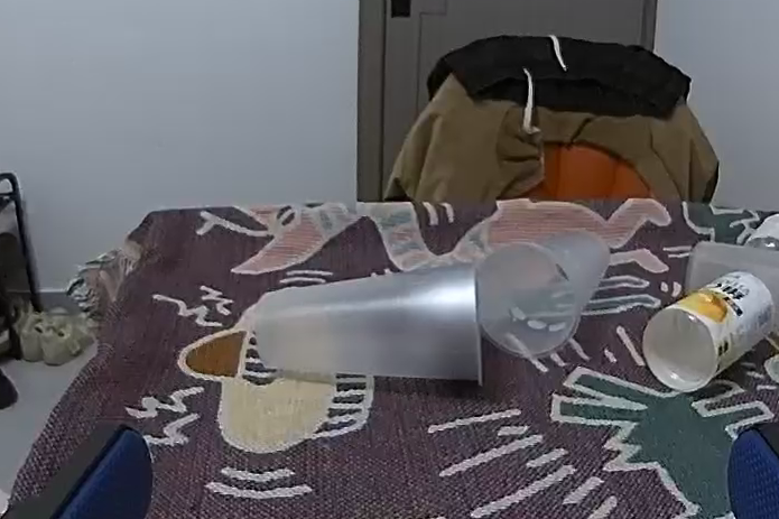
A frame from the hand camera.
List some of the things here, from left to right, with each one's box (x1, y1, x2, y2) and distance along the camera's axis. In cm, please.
1. frosted plastic cup: [249, 265, 481, 380]; 44.0 cm
2. brown jacket: [386, 77, 718, 203]; 126.1 cm
3. frosted plastic cup: [476, 231, 610, 358]; 49.6 cm
4. frosted plastic cup: [641, 271, 775, 392]; 44.3 cm

